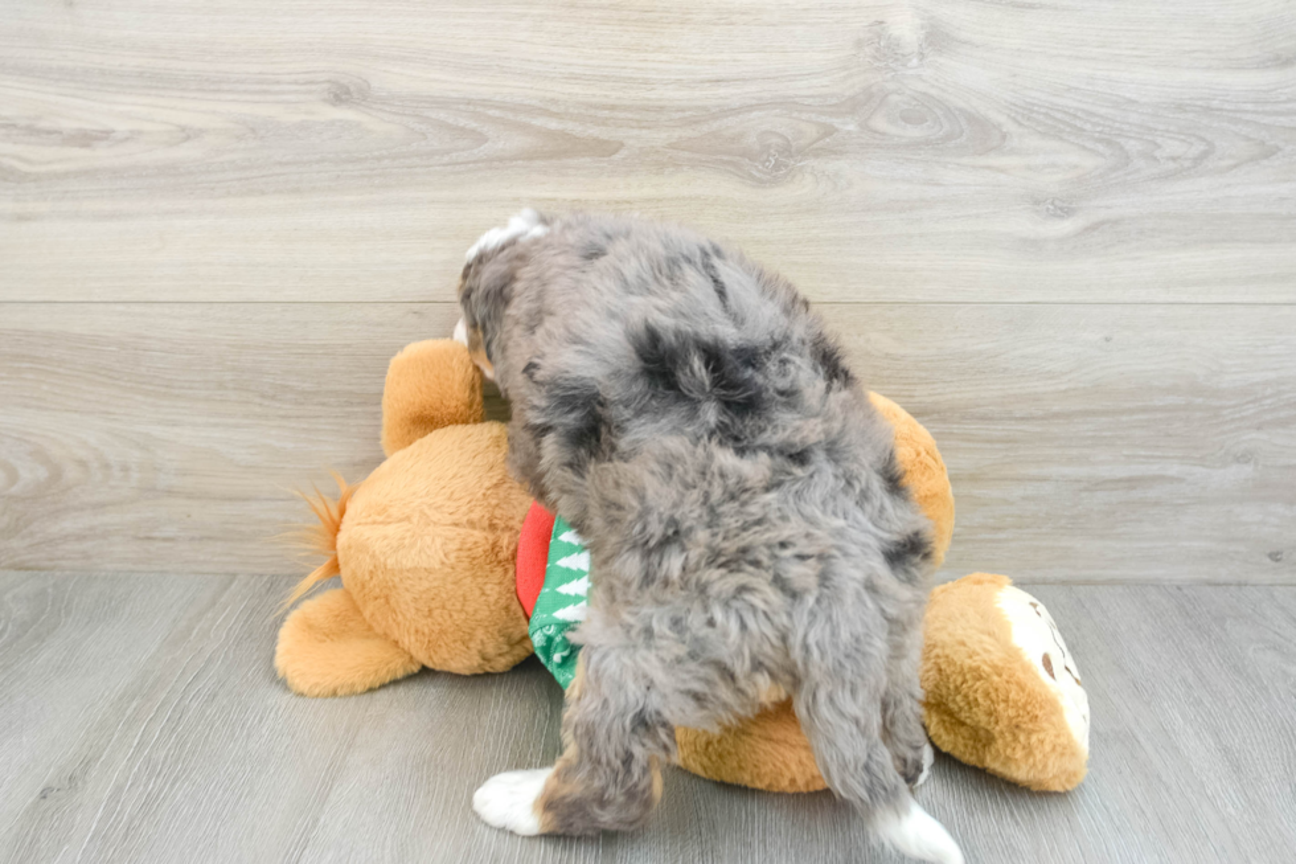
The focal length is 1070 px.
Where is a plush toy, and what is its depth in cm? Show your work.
Position in the image: (500, 598)
Endpoints: (315, 512), (1062, 711)
Apparent size = sqrt((1062 - 315)**2 + (711 - 512)**2) = 773 px
Physical size ~ 42.0 cm
Depth = focal length * physical size / apparent size = 1070 * 42.0 / 773 = 58.1 cm
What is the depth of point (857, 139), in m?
0.61
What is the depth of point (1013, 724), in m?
0.53
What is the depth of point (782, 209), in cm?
62.0
